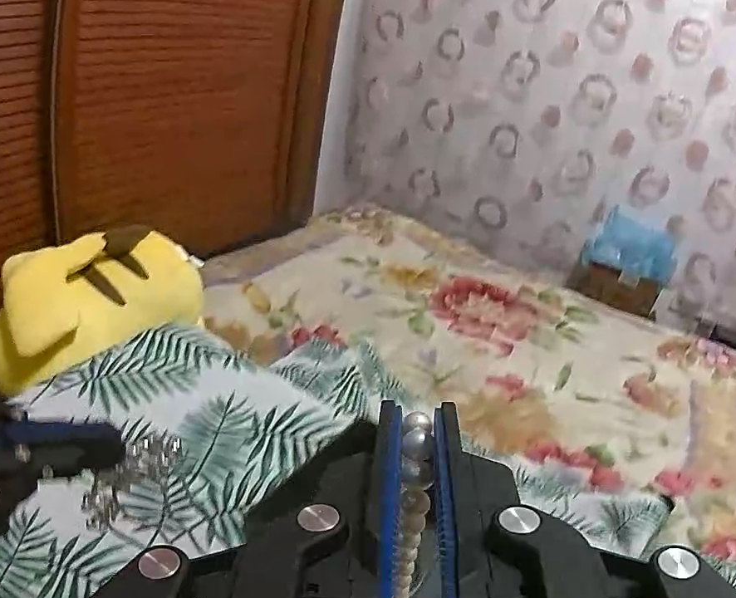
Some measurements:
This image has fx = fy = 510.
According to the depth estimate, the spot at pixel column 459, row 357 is 106 cm from the camera.
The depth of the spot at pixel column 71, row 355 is 64 cm.
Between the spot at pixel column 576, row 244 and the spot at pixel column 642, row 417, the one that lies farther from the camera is the spot at pixel column 576, row 244.
